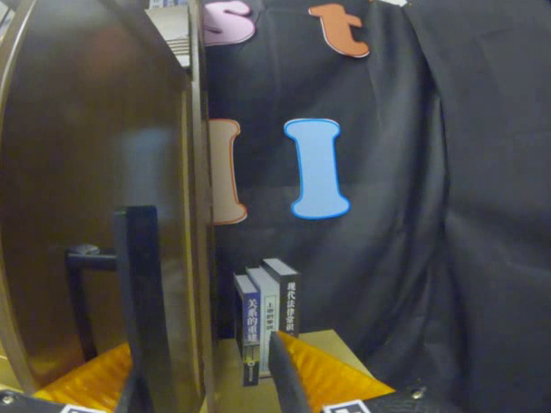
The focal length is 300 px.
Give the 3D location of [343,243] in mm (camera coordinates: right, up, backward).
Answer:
(189, -112, -782)

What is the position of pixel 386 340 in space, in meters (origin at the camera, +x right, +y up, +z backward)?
(0.384, -0.471, -0.800)

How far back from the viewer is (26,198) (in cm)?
9.0

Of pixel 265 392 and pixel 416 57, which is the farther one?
pixel 416 57

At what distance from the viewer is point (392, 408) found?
0.228 ft

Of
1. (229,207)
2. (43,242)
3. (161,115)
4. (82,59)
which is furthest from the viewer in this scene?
(229,207)

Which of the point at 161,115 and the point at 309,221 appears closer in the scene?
the point at 161,115

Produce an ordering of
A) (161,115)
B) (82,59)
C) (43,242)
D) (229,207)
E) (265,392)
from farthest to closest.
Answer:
1. (229,207)
2. (265,392)
3. (161,115)
4. (82,59)
5. (43,242)

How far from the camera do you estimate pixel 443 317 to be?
755 mm

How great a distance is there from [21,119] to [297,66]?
86.7cm

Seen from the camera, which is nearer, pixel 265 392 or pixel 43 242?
pixel 43 242

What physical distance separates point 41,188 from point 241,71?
0.81 meters

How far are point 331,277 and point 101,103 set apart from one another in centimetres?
74.6

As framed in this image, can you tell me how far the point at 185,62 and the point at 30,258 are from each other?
0.37 m

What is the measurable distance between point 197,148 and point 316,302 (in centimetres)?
62.6

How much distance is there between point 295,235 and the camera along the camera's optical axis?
30.69 inches

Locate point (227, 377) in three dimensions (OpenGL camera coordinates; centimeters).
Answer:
(-8.5, -43.2, -53.8)

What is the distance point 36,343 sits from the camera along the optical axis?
0.264ft

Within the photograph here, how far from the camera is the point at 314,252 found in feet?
2.57

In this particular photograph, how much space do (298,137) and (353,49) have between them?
458 millimetres

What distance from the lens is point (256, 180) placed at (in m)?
0.78

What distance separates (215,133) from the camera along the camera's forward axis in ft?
2.50

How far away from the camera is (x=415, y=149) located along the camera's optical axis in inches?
31.58
